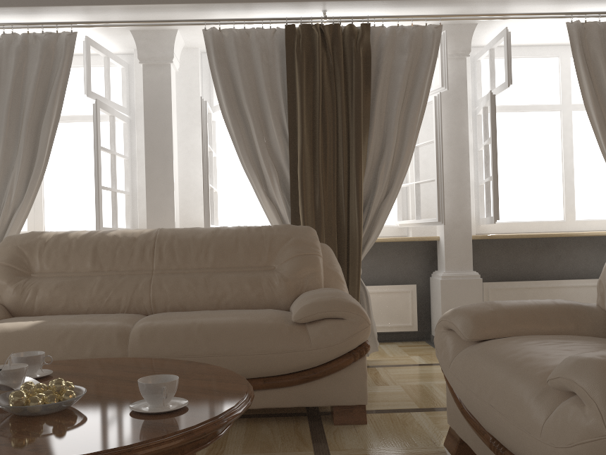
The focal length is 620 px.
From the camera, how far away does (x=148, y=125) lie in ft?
14.5

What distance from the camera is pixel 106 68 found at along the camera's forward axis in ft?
14.9

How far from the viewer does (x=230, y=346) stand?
8.77ft

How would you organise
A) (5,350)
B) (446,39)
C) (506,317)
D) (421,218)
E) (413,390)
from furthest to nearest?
(421,218)
(446,39)
(413,390)
(5,350)
(506,317)

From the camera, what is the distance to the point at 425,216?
486cm

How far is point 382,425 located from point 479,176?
2770 millimetres

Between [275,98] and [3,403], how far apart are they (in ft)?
9.43

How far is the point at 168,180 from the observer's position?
441 cm

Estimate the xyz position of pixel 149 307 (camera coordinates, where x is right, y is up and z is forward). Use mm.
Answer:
(-787, -412, 3190)

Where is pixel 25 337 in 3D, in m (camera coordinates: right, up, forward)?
(-1.20, -0.47, 2.66)

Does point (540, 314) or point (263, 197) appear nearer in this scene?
point (540, 314)

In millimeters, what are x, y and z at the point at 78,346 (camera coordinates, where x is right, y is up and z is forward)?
(-959, -509, 2649)

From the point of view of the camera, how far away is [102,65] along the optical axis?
488 cm

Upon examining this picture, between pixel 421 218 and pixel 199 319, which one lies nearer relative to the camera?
pixel 199 319

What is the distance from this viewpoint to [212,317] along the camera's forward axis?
279cm

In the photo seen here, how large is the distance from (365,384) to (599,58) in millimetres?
2871

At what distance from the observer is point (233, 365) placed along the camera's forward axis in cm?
267

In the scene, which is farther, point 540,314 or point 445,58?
point 445,58

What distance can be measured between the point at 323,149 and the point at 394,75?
2.28 ft

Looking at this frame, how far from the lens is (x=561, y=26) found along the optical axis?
15.1 feet

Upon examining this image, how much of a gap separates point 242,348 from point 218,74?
2079 millimetres

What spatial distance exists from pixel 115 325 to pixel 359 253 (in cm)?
174

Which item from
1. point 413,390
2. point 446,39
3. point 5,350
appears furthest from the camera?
point 446,39
